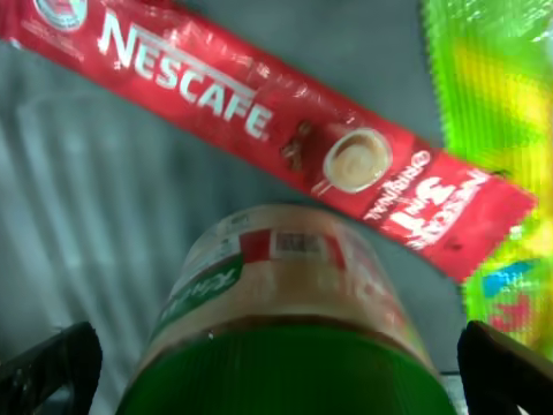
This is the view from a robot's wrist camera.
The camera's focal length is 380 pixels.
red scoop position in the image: No red scoop visible.
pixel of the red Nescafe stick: (x=248, y=115)
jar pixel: (x=280, y=277)
